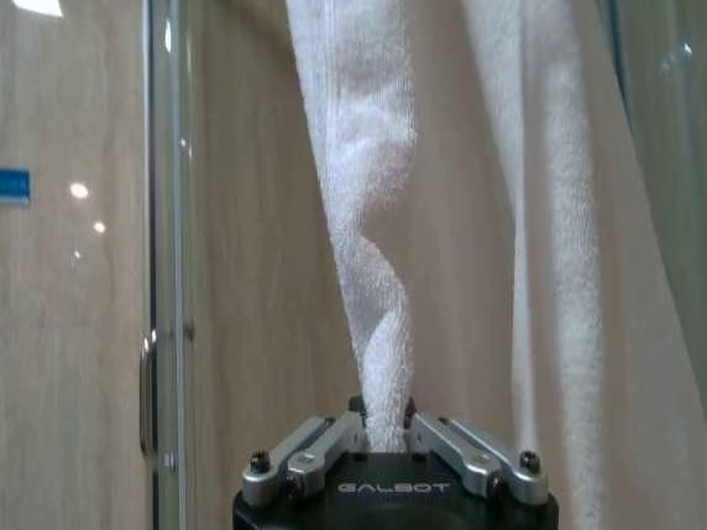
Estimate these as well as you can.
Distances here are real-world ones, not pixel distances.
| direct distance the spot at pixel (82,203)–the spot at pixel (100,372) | 0.299m |
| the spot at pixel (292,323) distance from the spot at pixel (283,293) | 0.066m |
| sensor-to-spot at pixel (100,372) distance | 0.928m |
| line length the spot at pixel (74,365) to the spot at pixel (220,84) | 0.634m |
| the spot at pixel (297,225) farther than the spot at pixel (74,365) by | 0.252m |
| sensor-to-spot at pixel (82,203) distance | 0.953m |
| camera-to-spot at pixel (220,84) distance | 1.115m |
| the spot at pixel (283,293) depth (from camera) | 1.126m |
